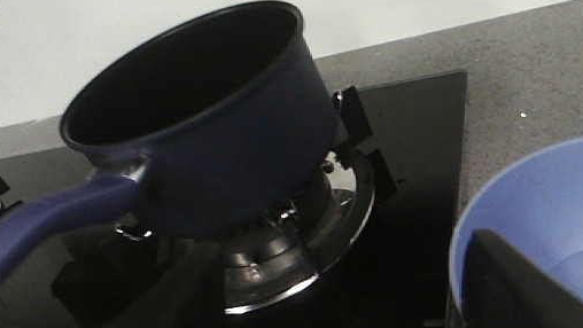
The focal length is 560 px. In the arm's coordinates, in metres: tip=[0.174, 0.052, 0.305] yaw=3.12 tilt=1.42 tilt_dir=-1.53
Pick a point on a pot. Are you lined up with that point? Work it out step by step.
Pot: pixel (239, 148)
Where the gripper would land if lowered vertically: below the image
Error right in the image ≈ -0.086 m
Error up in the image ≈ 0.186 m
Image right, in the arm's axes = (cos(yaw), sin(yaw)) = (cos(3.12), sin(3.12)) = (-1.000, 0.022)
Image up, in the arm's axes = (-sin(yaw), cos(yaw)) = (-0.022, -1.000)
Move = error right × image right + error up × image up = -0.086 × (-1.000, 0.022) + 0.186 × (-0.022, -1.000) = (0.082, -0.188) m
Goal = tip + move = (0.174, 0.052) + (0.082, -0.188) = (0.256, -0.136) m
Distance to move = √(0.082² + (-0.188)²) = 0.205 m
Lined up (within 0.02 m)? 0.205 ≥ 0.02, so no
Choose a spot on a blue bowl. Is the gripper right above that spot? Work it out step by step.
Blue bowl: pixel (570, 148)
Where the gripper would land if lowered vertically: below the image
Error right in the image ≈ 0.086 m
Error up in the image ≈ 0.165 m
Image right, in the arm's axes = (cos(yaw), sin(yaw)) = (cos(3.12), sin(3.12)) = (-1.000, 0.022)
Image up, in the arm's axes = (-sin(yaw), cos(yaw)) = (-0.022, -1.000)
Move = error right × image right + error up × image up = 0.086 × (-1.000, 0.022) + 0.165 × (-0.022, -1.000) = (-0.090, -0.163) m
Goal = tip + move = (0.174, 0.052) + (-0.090, -0.163) = (0.084, -0.111) m
Distance to move = √((-0.090)² + (-0.163)²) = 0.186 m
Lined up (within 0.02 m)? 0.186 ≥ 0.02, so no
